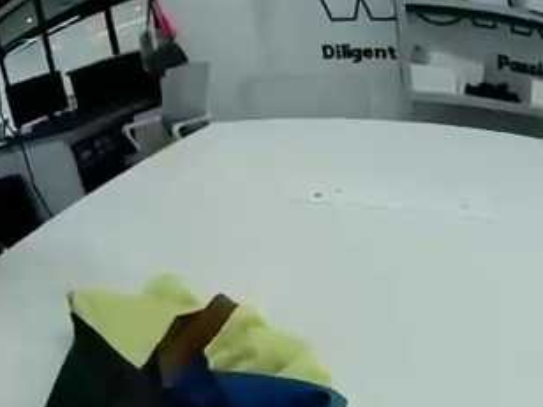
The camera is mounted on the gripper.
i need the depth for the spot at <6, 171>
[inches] Around 84.4 in.
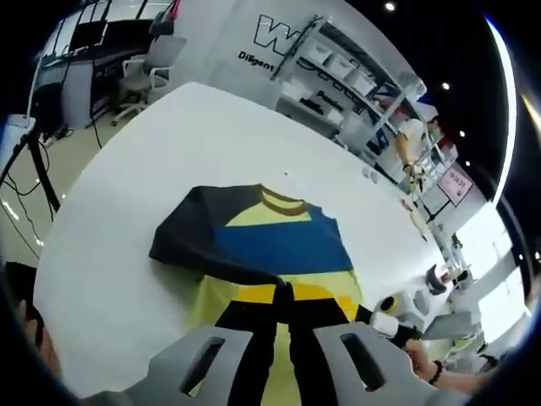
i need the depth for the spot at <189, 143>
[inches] Around 15.5 in.
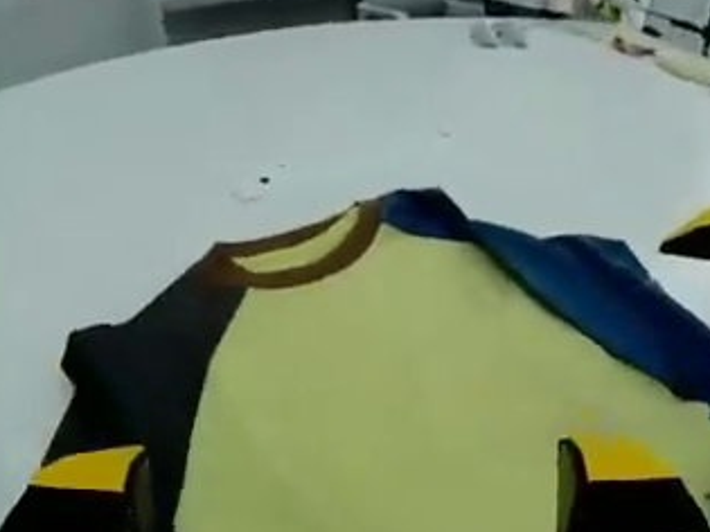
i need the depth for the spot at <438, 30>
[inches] Around 39.7 in.
